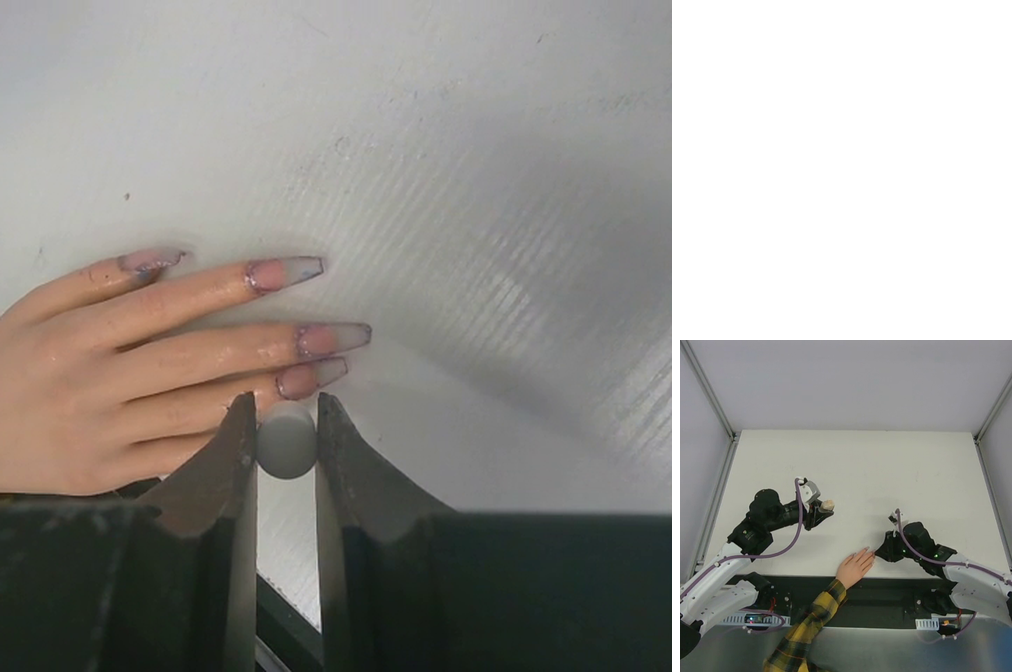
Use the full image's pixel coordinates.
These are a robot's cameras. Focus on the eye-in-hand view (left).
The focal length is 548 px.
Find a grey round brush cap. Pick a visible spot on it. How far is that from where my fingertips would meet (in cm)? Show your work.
Where the fingertips would meet: pixel (290, 407), depth ≈ 14.9 cm
Grey round brush cap: pixel (287, 445), depth ≈ 12.4 cm
Forward = object depth - fingertip depth = 12.4 - 14.9 = -2.5 cm
Right of the fingertips ≈ 0.0 cm
Down from the fingertips ≈ 0.6 cm
Distance = sqrt(forward^2 + right^2 + down^2) = sqrt((-2.5)^2 + 0.0^2 + 0.6^2) = 2.6 cm
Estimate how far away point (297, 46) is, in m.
0.181
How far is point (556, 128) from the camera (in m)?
0.146
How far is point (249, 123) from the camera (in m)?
0.191
